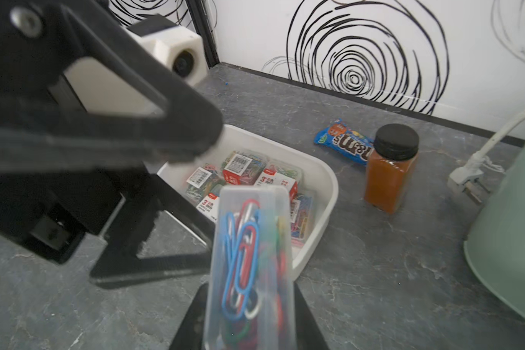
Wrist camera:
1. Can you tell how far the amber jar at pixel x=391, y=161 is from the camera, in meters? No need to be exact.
0.28 m.
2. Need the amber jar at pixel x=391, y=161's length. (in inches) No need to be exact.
4 in.
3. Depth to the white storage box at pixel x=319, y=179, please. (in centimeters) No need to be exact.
34 cm.
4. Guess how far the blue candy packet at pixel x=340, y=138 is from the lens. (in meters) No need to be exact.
0.41 m.
